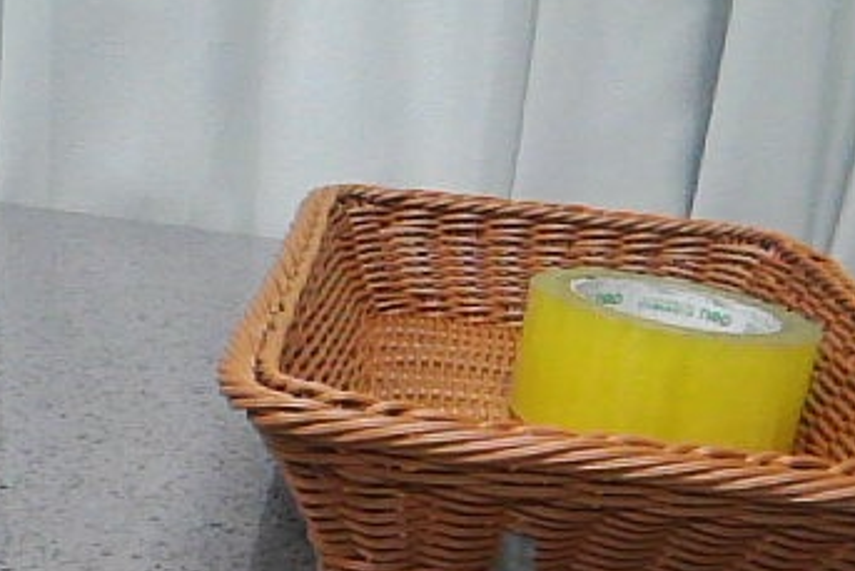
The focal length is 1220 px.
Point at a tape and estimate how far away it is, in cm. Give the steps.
Location: (646, 355)
Edge pixels: (521, 339), (809, 382)
Apparent size = sqrt((809 - 521)^2 + (382 - 339)^2) = 291 px
Real size ≈ 10.5 cm
Distance = focal length * real size / apparent size = 1220 * 10.5 / 291 = 44.0 cm
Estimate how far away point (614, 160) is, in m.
0.765
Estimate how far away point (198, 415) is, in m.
0.465
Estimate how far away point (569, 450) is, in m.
0.292
